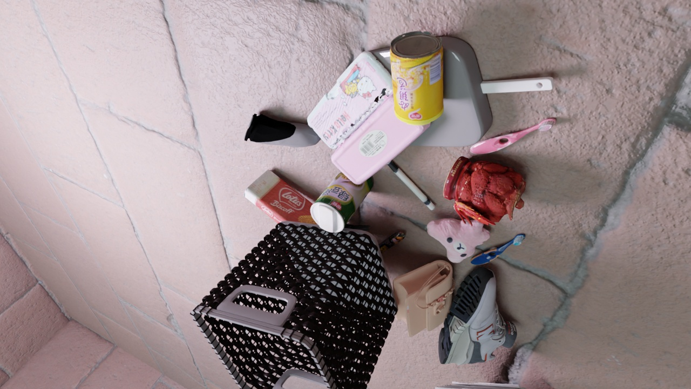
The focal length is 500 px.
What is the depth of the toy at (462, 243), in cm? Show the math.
Edges: (427, 233), (490, 233)
Real size ~ 10.8 cm
Size in pixels = 490 - 427 = 63 px
Distance from the camera = focal length * real size / size in pixels = 500 * 10.8 / 63 = 85.7 cm
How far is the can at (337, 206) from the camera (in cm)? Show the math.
Edges: (371, 176), (332, 232)
Real size ~ 12.2 cm
Size in pixels = sqrt((371 - 332)**2 + (232 - 176)**2) = 68 px
Distance from the camera = focal length * real size / size in pixels = 500 * 12.2 / 68 = 89.7 cm
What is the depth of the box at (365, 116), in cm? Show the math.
Edges: (317, 135), (389, 72)
Real size ~ 15.1 cm
Size in pixels = sqrt((389 - 317)**2 + (135 - 72)**2) = 96 px
Distance from the camera = focal length * real size / size in pixels = 500 * 15.1 / 96 = 78.6 cm
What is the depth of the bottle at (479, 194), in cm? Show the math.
Edges: (443, 190), (524, 190)
Real size ~ 12.1 cm
Size in pixels = 524 - 443 = 81 px
Distance from the camera = focal length * real size / size in pixels = 500 * 12.1 / 81 = 74.7 cm
